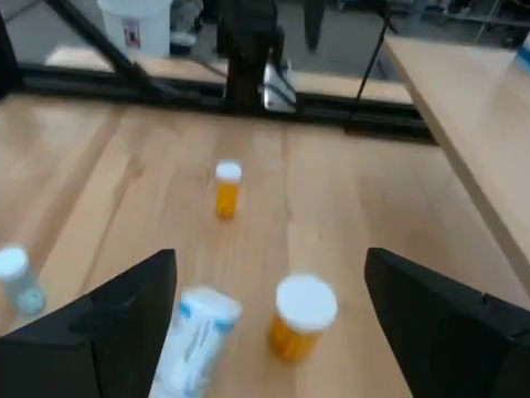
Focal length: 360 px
The depth of the cap at (306, 302) is 256 millimeters.
To grasp the cap at (306, 302), the gripper must open about 43 millimeters.
